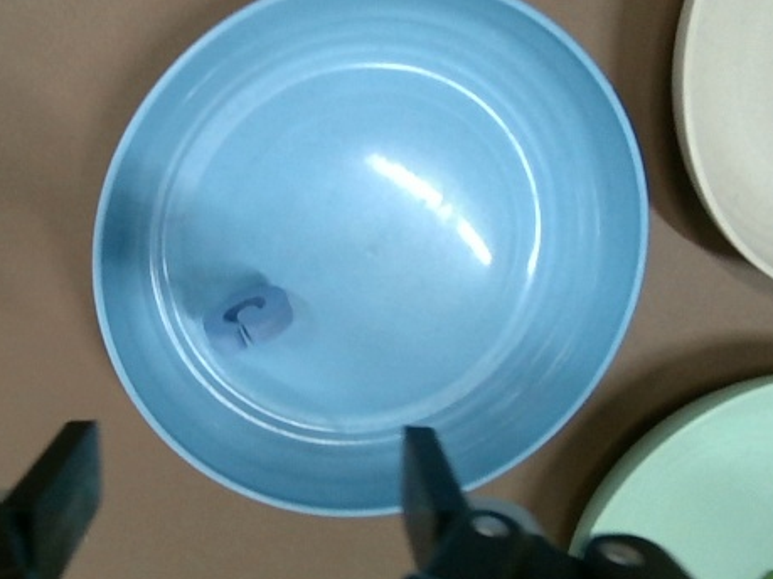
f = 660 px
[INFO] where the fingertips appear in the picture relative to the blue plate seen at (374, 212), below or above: Below.
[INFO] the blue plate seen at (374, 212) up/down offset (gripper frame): Up by 5.8 cm.
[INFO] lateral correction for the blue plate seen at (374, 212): Right by 4.1 cm.
